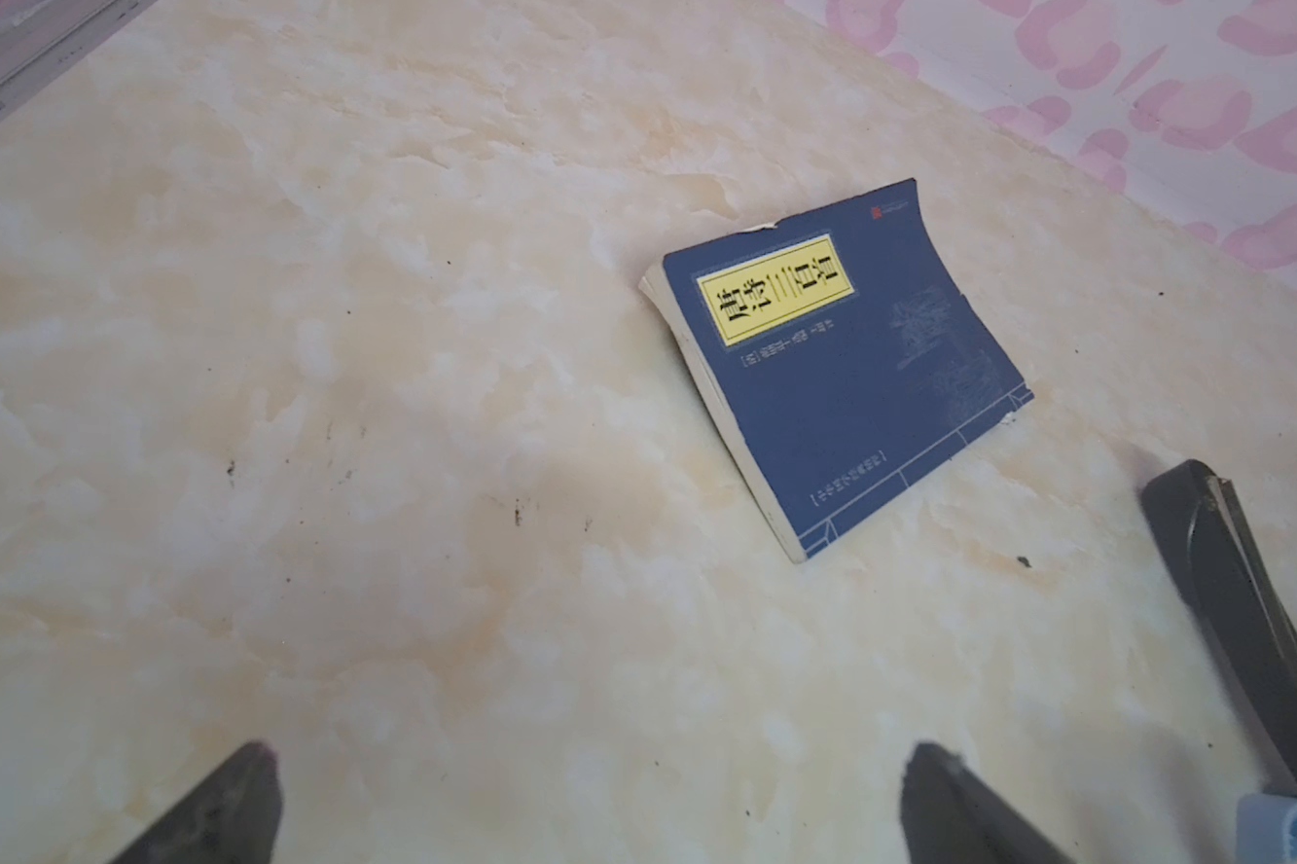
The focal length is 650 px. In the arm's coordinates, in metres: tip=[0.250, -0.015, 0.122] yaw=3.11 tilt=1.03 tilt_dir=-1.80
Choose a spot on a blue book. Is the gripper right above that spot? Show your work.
Blue book: pixel (852, 370)
Spot straight below the gripper: (452, 807)
Gap right in the image ≈ 0.166 m
Gap up in the image ≈ 0.162 m
Image right, in the arm's axes = (cos(yaw), sin(yaw)) = (cos(3.11), sin(3.11)) = (-1.000, 0.032)
Image up, in the arm's axes = (-sin(yaw), cos(yaw)) = (-0.032, -1.000)
Move = gap right × image right + gap up × image up = 0.166 × (-1.000, 0.032) + 0.162 × (-0.032, -1.000) = (-0.171, -0.157) m
Goal = tip + move = (0.250, -0.015) + (-0.171, -0.157) = (0.079, -0.172) m
Distance to move = √((-0.171)² + (-0.157)²) = 0.232 m
Lined up (within 0.02 m)? 0.232 ≥ 0.02, so no
